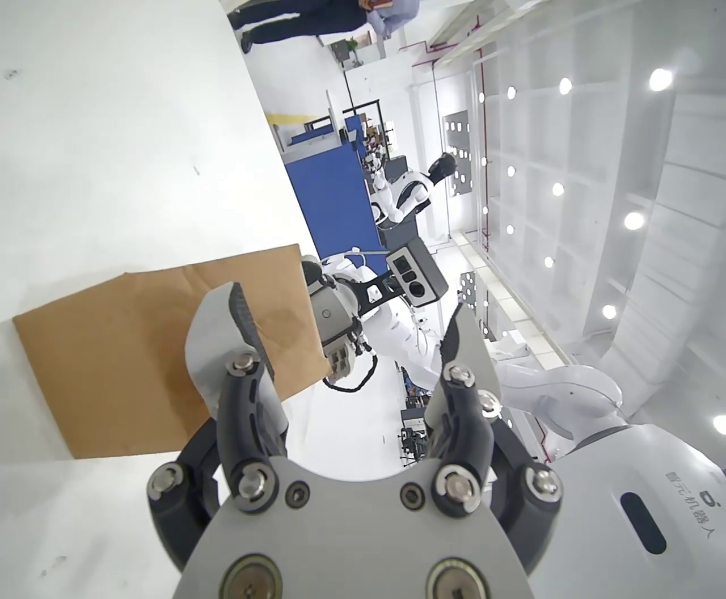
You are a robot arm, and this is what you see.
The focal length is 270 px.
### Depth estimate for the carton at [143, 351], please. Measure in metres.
0.126 metres.

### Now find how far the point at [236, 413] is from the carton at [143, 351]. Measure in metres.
0.091 metres.

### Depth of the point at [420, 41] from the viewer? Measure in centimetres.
542.3 centimetres.

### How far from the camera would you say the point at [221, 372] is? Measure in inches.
3.3 inches.

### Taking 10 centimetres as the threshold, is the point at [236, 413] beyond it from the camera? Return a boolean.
False

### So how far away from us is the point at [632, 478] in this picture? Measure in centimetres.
30.8 centimetres.

